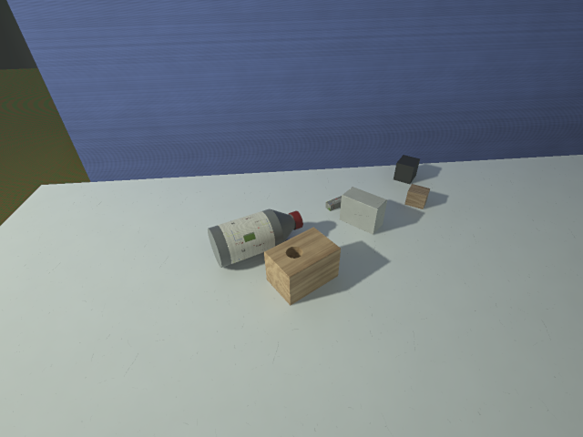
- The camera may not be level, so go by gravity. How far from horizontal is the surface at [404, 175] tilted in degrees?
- Approx. 90 deg.
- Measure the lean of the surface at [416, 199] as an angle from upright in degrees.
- Approx. 0 deg.
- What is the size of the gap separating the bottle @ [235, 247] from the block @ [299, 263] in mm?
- Approx. 29 millimeters.
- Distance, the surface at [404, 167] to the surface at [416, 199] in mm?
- Approx. 94 millimeters.
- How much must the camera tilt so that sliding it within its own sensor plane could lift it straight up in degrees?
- Approx. 38 deg.
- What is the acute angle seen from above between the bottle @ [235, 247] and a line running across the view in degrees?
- Approx. 28 deg.
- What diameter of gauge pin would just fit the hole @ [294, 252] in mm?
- Approx. 23 millimeters.
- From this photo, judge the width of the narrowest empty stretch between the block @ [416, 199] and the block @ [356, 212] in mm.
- Approx. 83 millimeters.
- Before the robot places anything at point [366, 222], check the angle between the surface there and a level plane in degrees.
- Approx. 90 deg.
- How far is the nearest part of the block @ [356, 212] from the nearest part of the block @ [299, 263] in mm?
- Approx. 101 millimeters.
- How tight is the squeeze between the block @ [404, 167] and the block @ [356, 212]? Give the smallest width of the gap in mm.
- Approx. 154 millimeters.
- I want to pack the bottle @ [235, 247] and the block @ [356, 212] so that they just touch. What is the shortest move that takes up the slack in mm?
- Approx. 83 millimeters.
